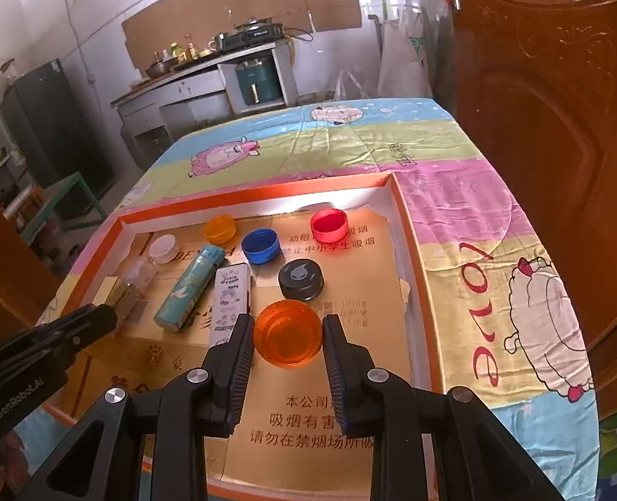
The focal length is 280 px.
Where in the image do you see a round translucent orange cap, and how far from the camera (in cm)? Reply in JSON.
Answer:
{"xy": [288, 332], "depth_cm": 11.6}

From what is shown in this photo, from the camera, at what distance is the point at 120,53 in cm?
150.6

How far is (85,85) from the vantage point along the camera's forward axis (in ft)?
5.391

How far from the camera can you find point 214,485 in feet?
0.352

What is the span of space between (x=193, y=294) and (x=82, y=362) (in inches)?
5.22

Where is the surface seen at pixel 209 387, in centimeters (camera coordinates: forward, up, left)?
(7.5, -4.2, 3.0)

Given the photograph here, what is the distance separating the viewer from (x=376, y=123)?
1.254 ft

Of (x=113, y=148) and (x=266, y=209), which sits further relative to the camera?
(x=113, y=148)

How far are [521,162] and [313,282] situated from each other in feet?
2.051

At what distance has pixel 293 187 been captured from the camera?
238 mm

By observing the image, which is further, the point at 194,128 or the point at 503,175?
the point at 194,128

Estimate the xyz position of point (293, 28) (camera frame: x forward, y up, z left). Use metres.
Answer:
(1.427, 1.468, 0.071)

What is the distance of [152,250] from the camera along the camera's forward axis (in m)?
0.243

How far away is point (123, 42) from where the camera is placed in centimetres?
143.0

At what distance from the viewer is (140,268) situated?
8.59 inches

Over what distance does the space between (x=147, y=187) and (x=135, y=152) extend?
1.953 meters

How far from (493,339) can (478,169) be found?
0.669 feet

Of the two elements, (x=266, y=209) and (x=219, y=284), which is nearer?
(x=219, y=284)
